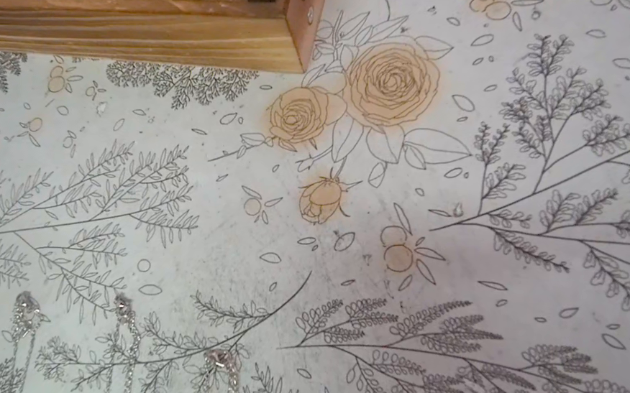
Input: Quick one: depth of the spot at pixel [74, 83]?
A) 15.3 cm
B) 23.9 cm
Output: B
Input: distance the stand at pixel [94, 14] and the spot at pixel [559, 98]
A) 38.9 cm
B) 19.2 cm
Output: B
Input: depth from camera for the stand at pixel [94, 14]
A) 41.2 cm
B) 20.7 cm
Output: B
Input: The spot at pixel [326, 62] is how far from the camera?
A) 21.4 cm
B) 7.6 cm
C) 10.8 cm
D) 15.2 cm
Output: A
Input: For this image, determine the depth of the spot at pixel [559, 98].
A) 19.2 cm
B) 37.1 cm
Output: A
